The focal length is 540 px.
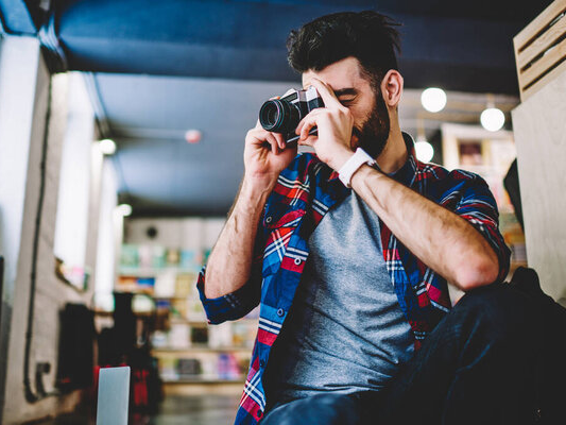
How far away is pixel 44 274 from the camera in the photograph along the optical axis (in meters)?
3.40

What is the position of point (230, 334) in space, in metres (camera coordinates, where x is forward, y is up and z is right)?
(7.62, -1.71, -0.73)

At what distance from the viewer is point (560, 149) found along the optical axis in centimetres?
117

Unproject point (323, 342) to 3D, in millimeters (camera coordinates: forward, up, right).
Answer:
(977, -235, 73)

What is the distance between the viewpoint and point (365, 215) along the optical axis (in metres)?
1.10

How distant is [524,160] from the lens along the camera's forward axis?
133 centimetres

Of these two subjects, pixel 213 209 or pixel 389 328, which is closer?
pixel 389 328

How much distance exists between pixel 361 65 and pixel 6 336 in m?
2.37

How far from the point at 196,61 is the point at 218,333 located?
5062mm

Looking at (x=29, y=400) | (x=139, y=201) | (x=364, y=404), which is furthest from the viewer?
(x=139, y=201)

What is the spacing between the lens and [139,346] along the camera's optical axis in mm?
4751

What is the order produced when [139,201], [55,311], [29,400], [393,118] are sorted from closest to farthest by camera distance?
[393,118], [29,400], [55,311], [139,201]

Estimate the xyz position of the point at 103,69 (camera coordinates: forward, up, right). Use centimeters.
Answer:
(339, 89, -112)

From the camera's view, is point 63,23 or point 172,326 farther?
point 172,326

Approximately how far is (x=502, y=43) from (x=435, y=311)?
3.08m

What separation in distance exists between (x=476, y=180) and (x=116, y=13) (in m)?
2.78

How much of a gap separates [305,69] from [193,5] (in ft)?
7.62

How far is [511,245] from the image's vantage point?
4033 millimetres

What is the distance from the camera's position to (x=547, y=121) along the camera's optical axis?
1225 mm

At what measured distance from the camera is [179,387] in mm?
7217

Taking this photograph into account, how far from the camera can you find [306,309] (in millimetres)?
1021

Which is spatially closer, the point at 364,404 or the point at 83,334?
the point at 364,404

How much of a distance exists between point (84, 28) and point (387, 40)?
248 cm
